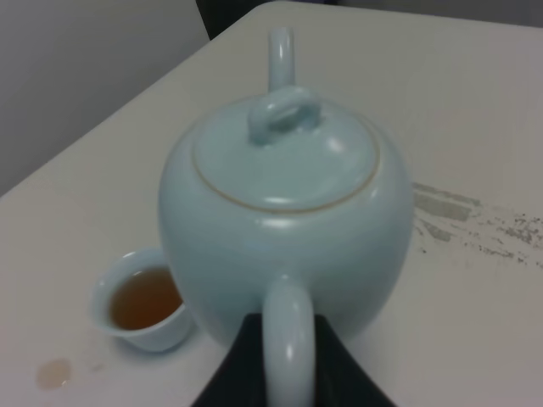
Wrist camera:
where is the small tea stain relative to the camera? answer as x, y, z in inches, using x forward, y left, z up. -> (11.3, 4.8, -3.6)
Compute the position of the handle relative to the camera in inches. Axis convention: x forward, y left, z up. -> (3.6, -0.1, -1.0)
